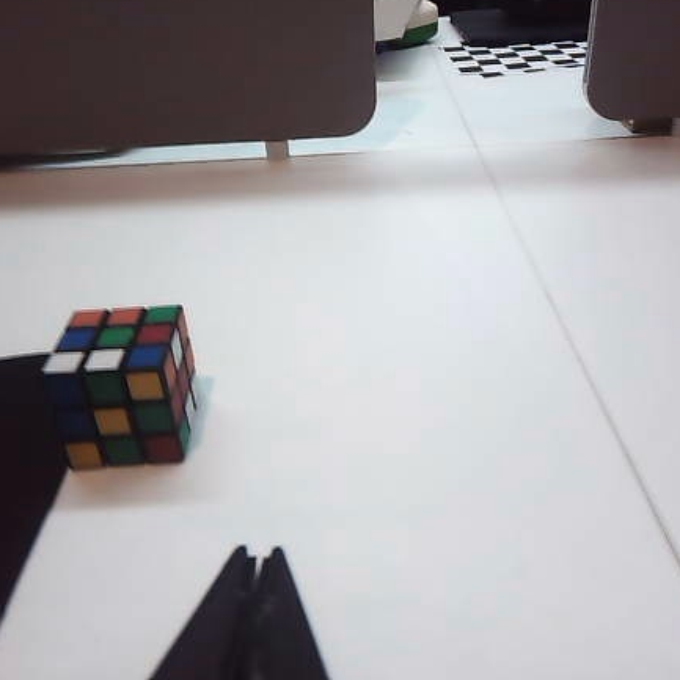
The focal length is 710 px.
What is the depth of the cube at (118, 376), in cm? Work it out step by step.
True size ~ 7.8 cm
Edges: (113, 309), (126, 464)
Size in pixels = sqrt((126 - 113)**2 + (464 - 309)**2) = 156 px
Distance = focal length * true size / size in pixels = 710 * 7.8 / 156 = 35.5 cm
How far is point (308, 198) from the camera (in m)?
0.631
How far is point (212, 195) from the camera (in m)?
0.649
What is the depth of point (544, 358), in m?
0.407
